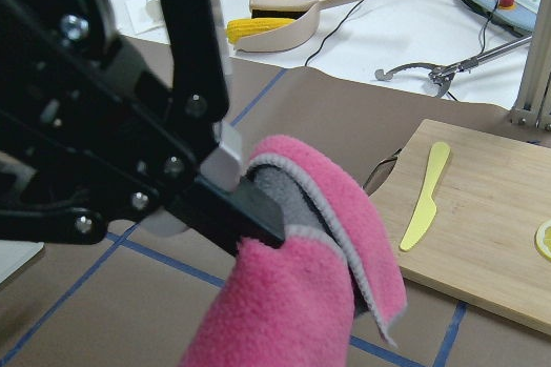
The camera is 0.43 m above the table.
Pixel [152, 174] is 0.33 m above the table.
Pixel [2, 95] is 0.36 m above the table.
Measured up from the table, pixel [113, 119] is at 0.35 m.
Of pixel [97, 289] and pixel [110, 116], pixel [97, 289] is lower.
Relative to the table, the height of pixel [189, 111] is 0.34 m.
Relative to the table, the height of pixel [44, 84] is 0.36 m.
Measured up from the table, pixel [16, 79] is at 0.36 m.
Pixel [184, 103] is 0.34 m above the table.
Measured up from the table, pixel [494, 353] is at 0.00 m.
